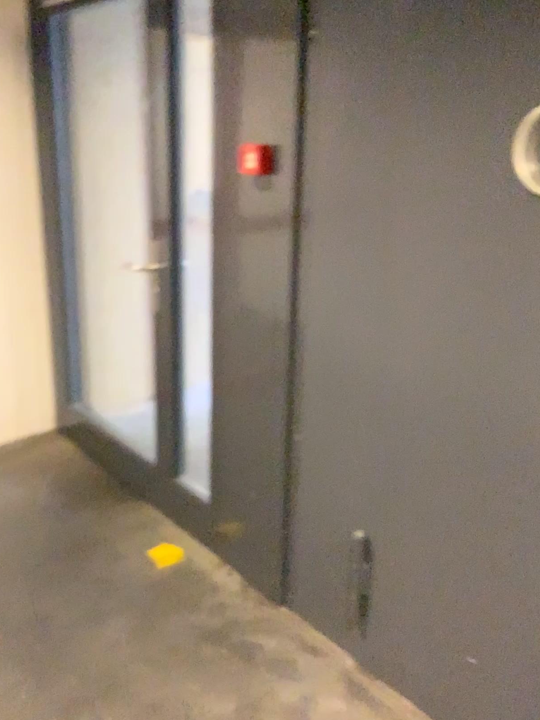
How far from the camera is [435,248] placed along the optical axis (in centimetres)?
181

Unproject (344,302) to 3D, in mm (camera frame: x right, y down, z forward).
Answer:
(216, -166, 2097)

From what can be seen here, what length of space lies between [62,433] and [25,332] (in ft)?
1.84

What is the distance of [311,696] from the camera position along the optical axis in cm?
211

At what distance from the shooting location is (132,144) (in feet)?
12.4

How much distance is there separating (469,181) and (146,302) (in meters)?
2.61

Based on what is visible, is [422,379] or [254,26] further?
[254,26]

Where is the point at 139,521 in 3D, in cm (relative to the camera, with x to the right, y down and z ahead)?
(-54, 67, 301)

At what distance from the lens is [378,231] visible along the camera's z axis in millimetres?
1950

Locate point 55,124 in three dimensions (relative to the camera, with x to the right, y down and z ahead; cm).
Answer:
(-101, -111, 339)

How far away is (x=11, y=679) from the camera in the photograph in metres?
2.12

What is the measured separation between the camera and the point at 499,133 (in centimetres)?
161

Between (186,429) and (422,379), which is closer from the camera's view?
(422,379)

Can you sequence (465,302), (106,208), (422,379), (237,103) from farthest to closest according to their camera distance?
(106,208)
(237,103)
(422,379)
(465,302)

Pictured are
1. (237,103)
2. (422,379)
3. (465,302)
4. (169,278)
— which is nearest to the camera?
(465,302)

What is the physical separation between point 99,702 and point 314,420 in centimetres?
103

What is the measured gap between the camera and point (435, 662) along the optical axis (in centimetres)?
203

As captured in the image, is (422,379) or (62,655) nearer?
(422,379)

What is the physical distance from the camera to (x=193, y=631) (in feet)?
7.74

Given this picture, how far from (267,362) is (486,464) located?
2.80ft

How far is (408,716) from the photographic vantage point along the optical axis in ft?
6.77

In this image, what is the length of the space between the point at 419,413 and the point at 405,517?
0.32 meters

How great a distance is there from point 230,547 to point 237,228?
1209 mm
